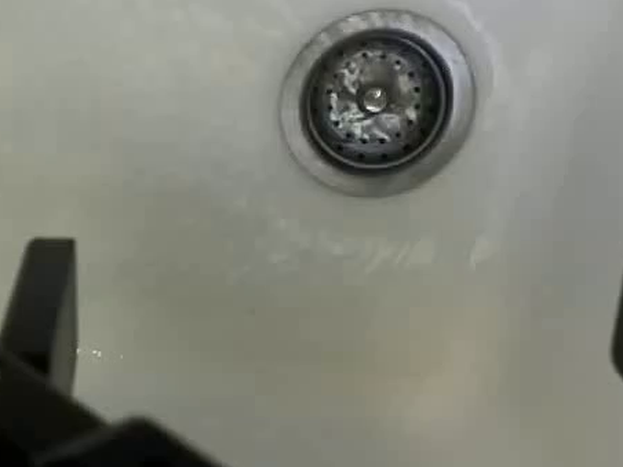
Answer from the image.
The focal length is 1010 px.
**Question:** Between the point at x=466, y=295 and the point at x=36, y=398, which is further from where the shot was taken?
(A) the point at x=36, y=398
(B) the point at x=466, y=295
**Answer:** (B)

**Question:** what is distance of the point at x=55, y=201 to the camera
(A) 335 millimeters
(B) 1052 millimeters
(C) 594 millimeters
**Answer:** (C)

**Question:** Can you tell how far the point at x=437, y=247 is from the camera?
(A) 633 millimeters
(B) 1260 millimeters
(C) 160 millimeters
(D) 318 millimeters
**Answer:** (A)

**Question:** Give an estimate of the distance between the point at x=309, y=126 and the point at x=434, y=350.
(A) 300 millimeters
(B) 95 millimeters
(C) 169 millimeters
(D) 534 millimeters
**Answer:** (C)

**Question:** Measure how far the point at x=569, y=182 and the point at x=55, y=201 are from each other.
(A) 297 millimeters
(B) 576 millimeters
**Answer:** (A)

**Question:** Judge whether the point at x=569, y=182 lies more than 960 millimeters away from the camera.
(A) No
(B) Yes
**Answer:** (A)

